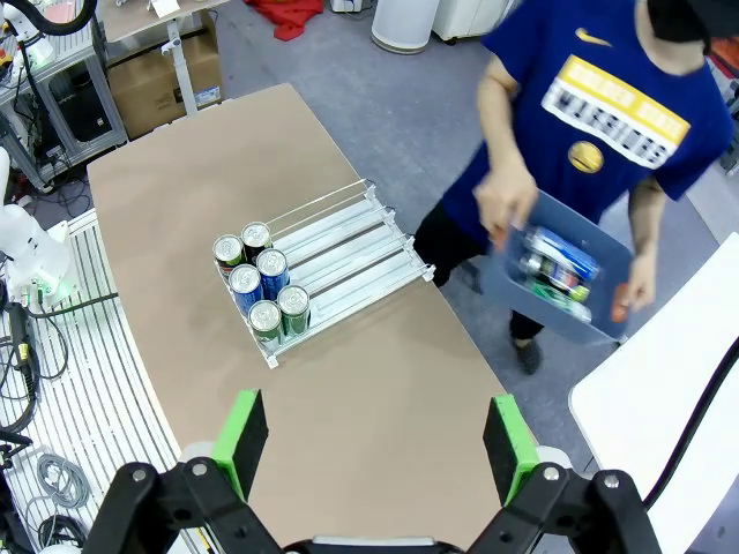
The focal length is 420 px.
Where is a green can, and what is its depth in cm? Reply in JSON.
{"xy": [293, 300], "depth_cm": 65.7}
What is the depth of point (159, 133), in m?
0.927
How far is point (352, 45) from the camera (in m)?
2.425
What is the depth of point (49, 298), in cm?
83.7
